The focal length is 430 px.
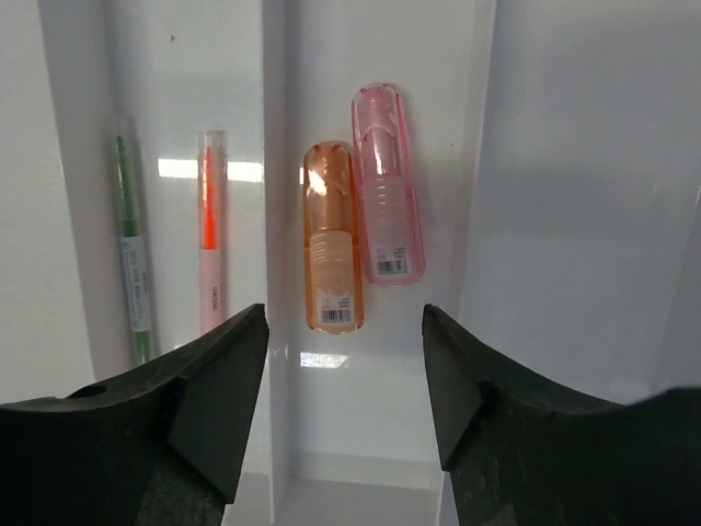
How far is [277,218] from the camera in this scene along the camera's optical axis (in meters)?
0.198

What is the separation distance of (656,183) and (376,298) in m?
0.133

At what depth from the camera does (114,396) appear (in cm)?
7.1

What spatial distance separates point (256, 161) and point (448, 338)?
12.7 centimetres

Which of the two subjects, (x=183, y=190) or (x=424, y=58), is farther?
(x=183, y=190)

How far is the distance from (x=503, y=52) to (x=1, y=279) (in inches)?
10.56

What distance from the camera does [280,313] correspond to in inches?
8.29

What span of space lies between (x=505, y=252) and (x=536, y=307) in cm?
3.1

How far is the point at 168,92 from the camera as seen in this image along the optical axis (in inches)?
7.42

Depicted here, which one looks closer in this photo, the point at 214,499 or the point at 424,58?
the point at 214,499

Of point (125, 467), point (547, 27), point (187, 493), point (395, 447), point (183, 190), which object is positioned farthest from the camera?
point (395, 447)

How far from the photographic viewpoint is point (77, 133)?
0.178m

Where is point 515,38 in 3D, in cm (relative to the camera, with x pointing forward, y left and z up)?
(17.2, -6.3, 8.9)

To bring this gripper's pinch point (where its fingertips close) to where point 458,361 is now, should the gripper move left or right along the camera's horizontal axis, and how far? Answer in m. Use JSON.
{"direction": "right", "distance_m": 0.027}

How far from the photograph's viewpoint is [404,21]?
17.4cm

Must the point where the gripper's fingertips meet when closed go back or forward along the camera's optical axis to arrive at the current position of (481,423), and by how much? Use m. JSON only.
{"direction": "back", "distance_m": 0.074}

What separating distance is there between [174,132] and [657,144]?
0.210 meters

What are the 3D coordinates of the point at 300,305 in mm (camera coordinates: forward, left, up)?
(209, 29, -22)

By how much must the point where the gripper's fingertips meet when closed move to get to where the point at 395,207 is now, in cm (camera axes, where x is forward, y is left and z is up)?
(3.6, -2.1, 4.1)

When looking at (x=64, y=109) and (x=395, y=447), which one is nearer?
(x=64, y=109)

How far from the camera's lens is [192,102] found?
0.189 meters

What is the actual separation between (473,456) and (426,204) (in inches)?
5.04

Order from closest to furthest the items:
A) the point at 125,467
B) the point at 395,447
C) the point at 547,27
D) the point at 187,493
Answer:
1. the point at 125,467
2. the point at 187,493
3. the point at 547,27
4. the point at 395,447

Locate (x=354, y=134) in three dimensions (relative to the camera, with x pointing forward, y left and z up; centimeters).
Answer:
(18.2, 0.2, 5.3)

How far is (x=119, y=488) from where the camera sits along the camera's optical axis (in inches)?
2.48

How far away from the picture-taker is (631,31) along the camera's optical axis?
0.169 meters

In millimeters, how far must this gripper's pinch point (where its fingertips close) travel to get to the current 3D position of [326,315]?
51
